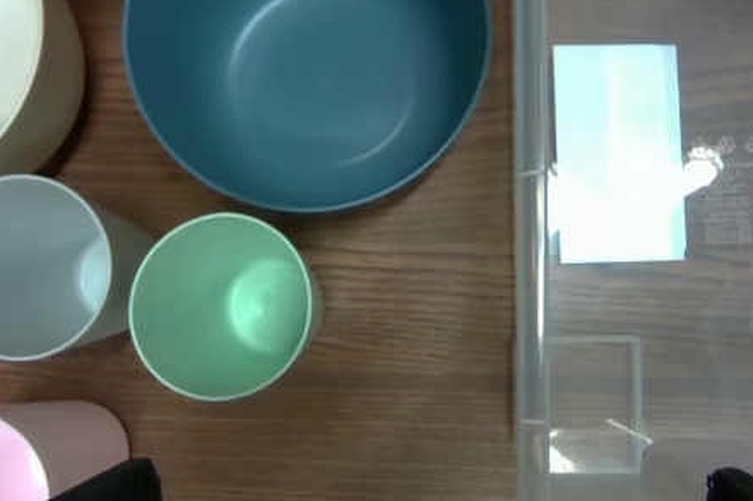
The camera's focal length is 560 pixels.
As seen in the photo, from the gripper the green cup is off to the left.
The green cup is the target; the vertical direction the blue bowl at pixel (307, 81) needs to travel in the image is down.
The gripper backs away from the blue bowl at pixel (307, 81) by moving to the right.
